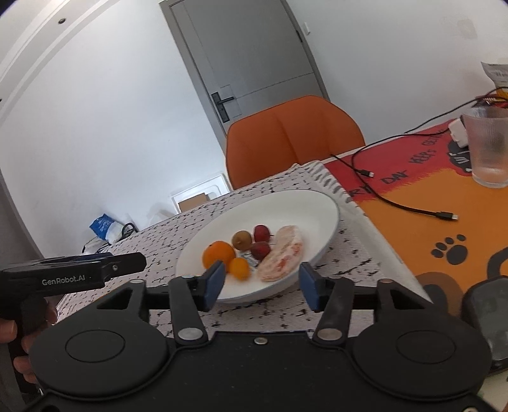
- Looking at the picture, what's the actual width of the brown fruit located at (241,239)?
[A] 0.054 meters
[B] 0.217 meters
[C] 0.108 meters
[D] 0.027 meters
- D
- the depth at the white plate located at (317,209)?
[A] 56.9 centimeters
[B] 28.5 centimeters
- B
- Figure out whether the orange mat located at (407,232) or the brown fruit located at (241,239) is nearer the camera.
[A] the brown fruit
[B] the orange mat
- B
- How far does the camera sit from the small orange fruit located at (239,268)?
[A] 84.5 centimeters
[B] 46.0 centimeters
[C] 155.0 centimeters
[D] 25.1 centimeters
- D
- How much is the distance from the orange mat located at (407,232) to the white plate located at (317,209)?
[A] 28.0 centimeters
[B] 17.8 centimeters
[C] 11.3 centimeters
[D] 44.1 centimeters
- C
